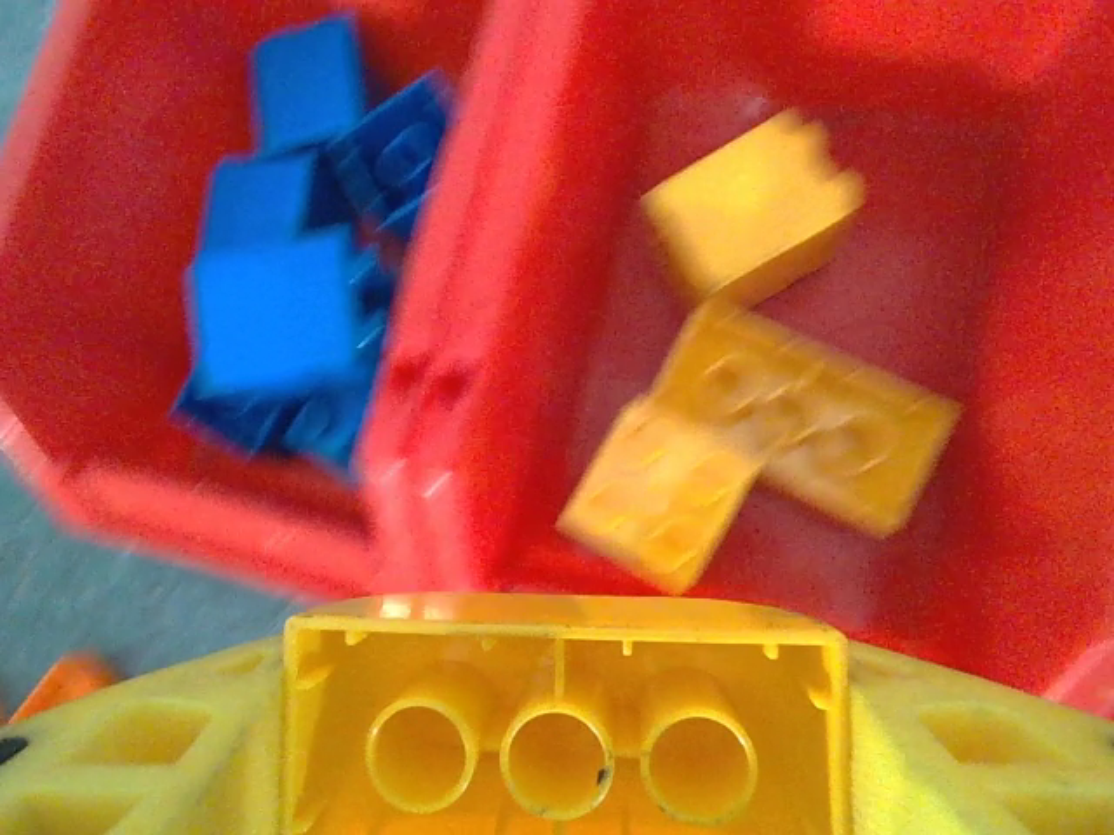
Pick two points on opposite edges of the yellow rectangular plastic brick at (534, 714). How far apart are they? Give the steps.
Physical size ≈ 6.2 cm
Endpoints: (288, 714), (846, 714)
Size in the image = 846 - 288 = 558 px
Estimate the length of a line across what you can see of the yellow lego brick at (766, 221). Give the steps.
Physical size ≈ 3.9 cm
Endpoints: (723, 148), (799, 277)
Size in the image = √((799 - 723)² + (277 - 148)²) = 150 px
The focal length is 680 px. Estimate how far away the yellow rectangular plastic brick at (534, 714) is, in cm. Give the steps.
Distance = focal length × physical size / size in the image = 680 × 6.2 / 558 = 7.6 cm
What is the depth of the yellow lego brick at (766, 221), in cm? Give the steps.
Distance = focal length × physical size / size in the image = 680 × 3.9 / 150 = 17.7 cm
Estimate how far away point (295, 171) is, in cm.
19.3
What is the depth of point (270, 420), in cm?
19.0
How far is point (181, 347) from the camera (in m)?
0.204
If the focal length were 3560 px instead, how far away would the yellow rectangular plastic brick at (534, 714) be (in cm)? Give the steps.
Distance = focal length × physical size / size in the image = 3560 × 6.2 / 558 = 39.6 cm
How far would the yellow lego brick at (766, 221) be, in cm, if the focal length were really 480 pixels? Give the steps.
Distance = focal length × physical size / size in the image = 480 × 3.9 / 150 = 12.5 cm
